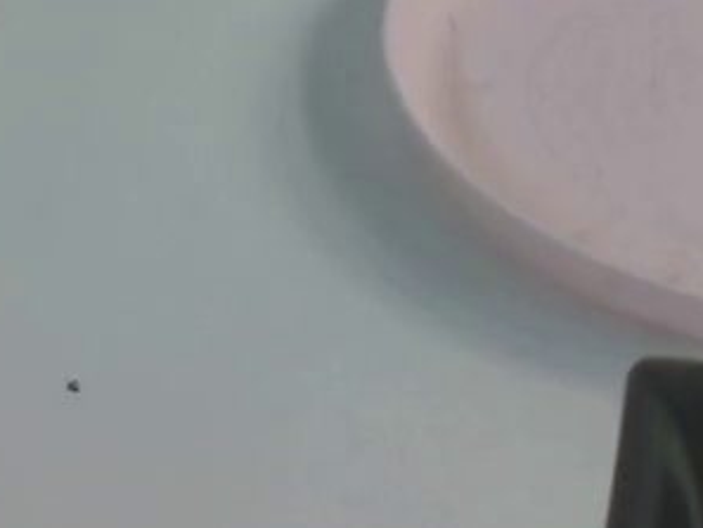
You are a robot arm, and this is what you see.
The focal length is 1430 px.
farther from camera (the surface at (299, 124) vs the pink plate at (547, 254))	the surface at (299, 124)
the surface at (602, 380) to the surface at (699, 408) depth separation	7.6 in
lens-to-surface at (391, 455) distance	11.1 in
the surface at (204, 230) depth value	12.9 in
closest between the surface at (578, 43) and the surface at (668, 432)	the surface at (668, 432)
